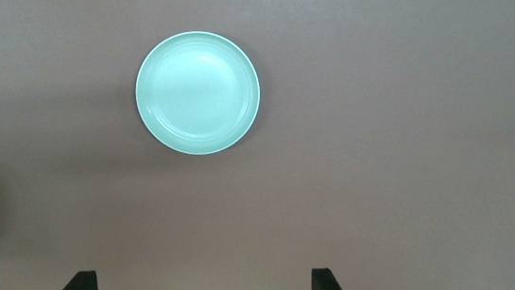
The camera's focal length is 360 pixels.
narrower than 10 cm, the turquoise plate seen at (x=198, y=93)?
no
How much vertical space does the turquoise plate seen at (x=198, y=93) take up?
about 1.9 cm
